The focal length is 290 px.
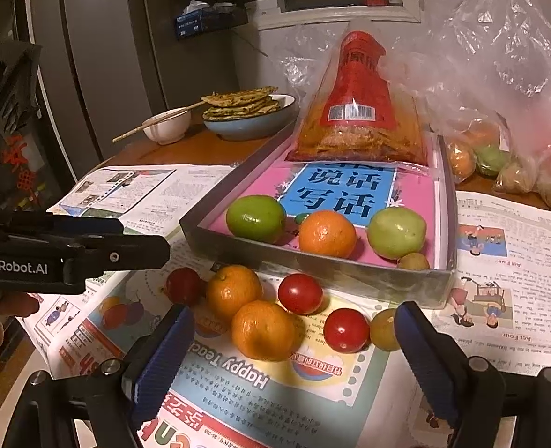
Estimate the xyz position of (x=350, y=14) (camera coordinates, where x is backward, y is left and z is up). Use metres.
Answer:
(-1.020, -0.321, 0.954)

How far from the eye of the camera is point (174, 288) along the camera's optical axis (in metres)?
0.206

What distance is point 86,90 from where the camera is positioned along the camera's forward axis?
96.3 cm

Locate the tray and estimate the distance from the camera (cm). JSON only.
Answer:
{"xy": [323, 270], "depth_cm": 19.5}

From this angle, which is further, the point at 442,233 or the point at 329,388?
the point at 442,233

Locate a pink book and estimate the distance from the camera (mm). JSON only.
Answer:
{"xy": [337, 190], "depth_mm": 304}

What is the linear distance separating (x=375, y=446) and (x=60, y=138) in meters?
1.838

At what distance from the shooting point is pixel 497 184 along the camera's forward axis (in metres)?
0.271

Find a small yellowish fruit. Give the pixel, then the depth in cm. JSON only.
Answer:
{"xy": [384, 329], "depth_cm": 15.4}

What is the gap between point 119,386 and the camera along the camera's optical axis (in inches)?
2.55

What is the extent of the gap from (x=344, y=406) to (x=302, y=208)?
192 millimetres

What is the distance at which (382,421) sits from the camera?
0.414 feet

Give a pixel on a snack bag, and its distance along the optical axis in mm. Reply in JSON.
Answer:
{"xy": [358, 115], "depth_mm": 321}

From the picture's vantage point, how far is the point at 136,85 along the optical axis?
865mm

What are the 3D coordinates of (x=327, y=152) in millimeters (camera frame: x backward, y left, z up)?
(-346, -64, 90)

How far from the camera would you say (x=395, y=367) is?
0.152m

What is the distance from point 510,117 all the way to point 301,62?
38.6 centimetres

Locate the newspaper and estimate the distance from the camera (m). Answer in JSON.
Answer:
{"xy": [534, 298], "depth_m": 0.155}

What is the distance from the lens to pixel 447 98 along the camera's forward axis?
0.275m

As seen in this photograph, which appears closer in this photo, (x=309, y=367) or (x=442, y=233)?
(x=309, y=367)

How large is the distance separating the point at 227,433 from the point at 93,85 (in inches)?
51.20
